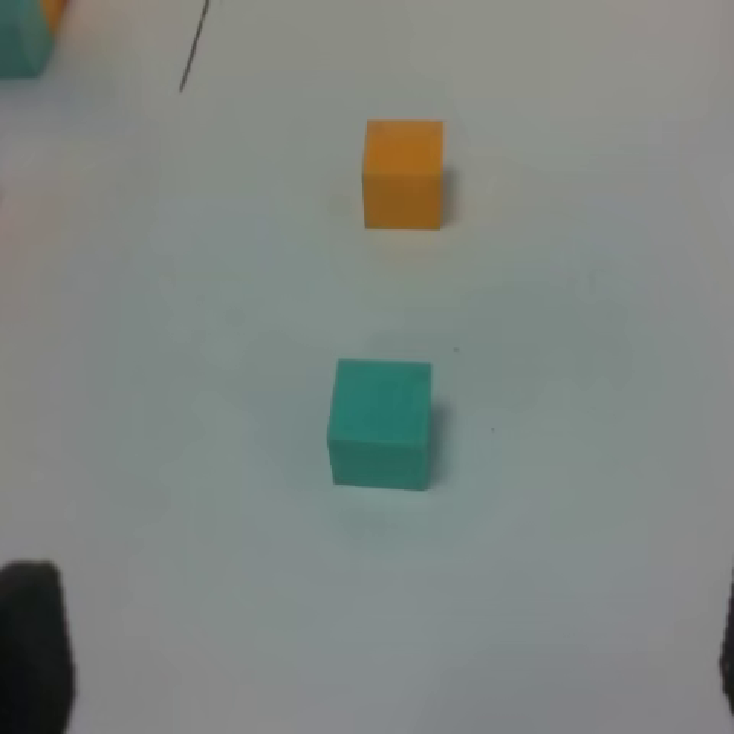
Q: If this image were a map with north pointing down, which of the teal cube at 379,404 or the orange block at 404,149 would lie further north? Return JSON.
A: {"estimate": "the teal cube"}
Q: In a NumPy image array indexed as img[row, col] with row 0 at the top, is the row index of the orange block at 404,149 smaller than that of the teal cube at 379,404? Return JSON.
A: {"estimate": "yes"}
